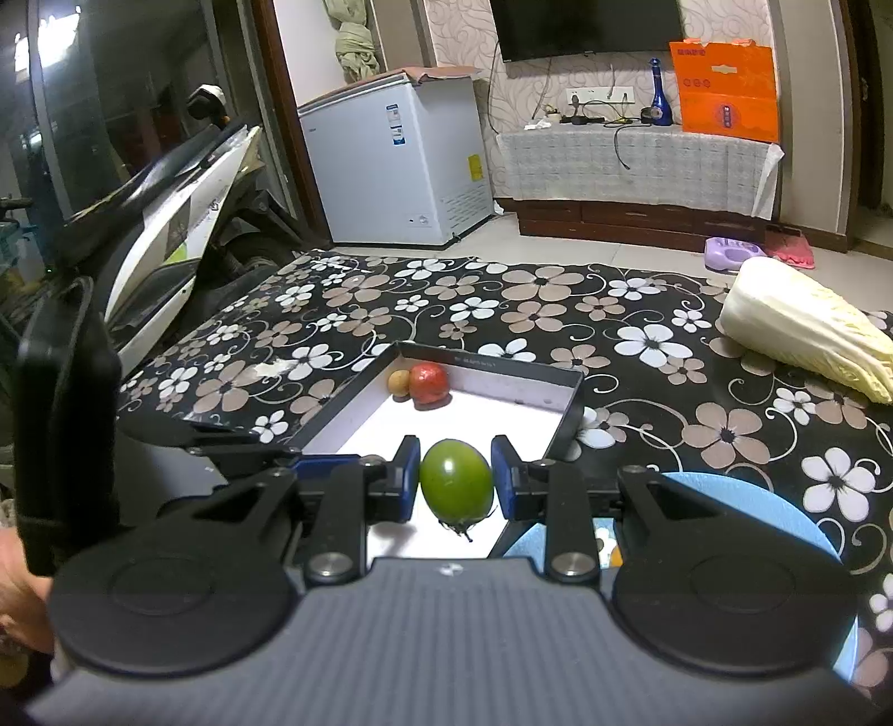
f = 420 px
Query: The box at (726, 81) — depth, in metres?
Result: 1.019
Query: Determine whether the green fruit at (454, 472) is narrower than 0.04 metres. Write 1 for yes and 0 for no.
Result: 1
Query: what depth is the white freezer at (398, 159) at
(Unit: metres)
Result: 1.771
